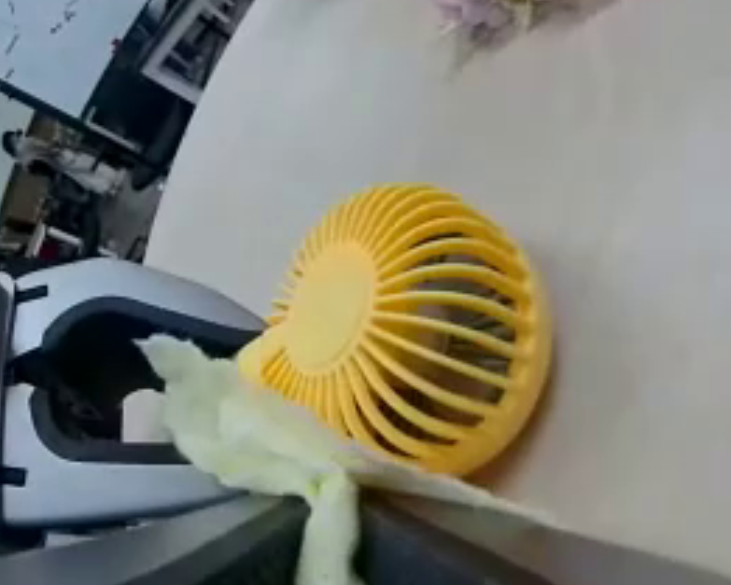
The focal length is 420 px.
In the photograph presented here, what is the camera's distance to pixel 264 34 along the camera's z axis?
396 mm

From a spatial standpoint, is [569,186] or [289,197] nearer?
[569,186]

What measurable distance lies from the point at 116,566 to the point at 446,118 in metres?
0.172

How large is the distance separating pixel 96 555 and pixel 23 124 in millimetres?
6053

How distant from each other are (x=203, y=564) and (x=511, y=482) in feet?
0.252

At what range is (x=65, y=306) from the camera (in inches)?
5.61

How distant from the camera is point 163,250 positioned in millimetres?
370

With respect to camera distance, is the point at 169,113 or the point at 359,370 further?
the point at 169,113

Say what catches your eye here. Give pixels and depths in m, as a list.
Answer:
- grille (413, 328): 0.110 m

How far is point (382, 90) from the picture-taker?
199 mm

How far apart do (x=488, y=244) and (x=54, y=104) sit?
6.170 ft

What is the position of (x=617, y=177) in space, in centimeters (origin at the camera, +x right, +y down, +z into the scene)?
(7.2, -3.2, 10.9)

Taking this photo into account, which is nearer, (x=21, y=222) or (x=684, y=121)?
(x=684, y=121)

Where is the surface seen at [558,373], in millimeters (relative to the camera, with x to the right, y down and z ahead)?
(51, 21, 106)

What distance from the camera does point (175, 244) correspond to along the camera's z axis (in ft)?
1.150

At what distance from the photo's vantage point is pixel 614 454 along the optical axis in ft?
0.297

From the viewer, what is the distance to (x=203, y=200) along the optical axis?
0.337m

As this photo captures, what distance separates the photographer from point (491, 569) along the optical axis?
66mm
